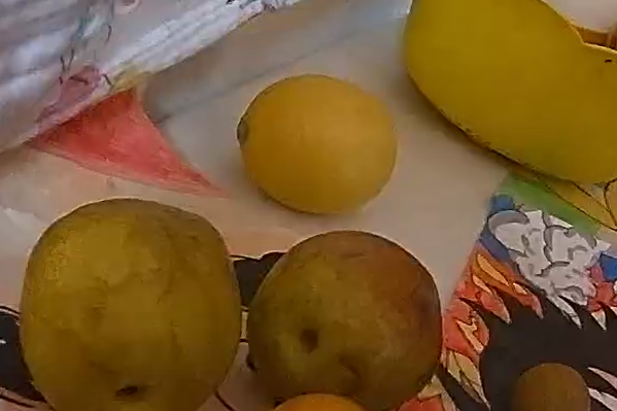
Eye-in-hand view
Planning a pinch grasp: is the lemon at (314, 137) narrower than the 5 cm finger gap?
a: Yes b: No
b: No
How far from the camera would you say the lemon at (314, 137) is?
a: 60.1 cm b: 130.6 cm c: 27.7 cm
c: 27.7 cm
